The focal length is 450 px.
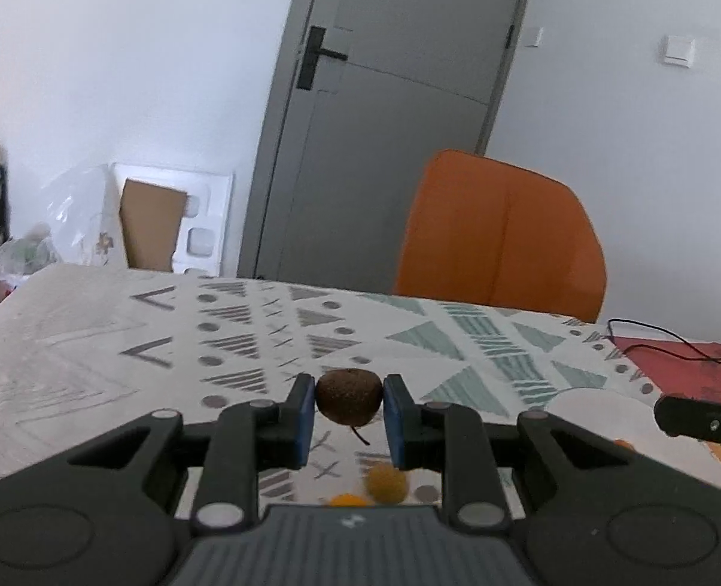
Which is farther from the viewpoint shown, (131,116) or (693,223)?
(131,116)

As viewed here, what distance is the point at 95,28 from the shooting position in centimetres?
113.0

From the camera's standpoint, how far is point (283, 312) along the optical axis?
0.416m

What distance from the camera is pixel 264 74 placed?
138.2 cm

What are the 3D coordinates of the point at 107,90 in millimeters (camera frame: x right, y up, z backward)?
(-879, 700, -1250)

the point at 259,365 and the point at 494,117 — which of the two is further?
the point at 494,117

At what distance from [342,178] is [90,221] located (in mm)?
916

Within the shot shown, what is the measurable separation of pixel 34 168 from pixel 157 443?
174.5 cm

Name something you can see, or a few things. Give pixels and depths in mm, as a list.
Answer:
- yellowish fruit [386, 482]: 248 mm
- patterned cloth [57, 359]: 271 mm
- small brown fruit [349, 396]: 135 mm

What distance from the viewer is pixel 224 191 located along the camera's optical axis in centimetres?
152.1

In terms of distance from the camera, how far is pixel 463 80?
1.554 metres

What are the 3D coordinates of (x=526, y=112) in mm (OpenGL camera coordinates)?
(614, 661, -1467)

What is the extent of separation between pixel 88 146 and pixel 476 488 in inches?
66.58

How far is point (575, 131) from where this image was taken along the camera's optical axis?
4.019 feet

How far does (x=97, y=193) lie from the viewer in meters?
1.256

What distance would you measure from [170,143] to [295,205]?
1.711ft

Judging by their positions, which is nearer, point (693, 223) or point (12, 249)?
point (693, 223)

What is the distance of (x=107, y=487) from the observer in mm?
60
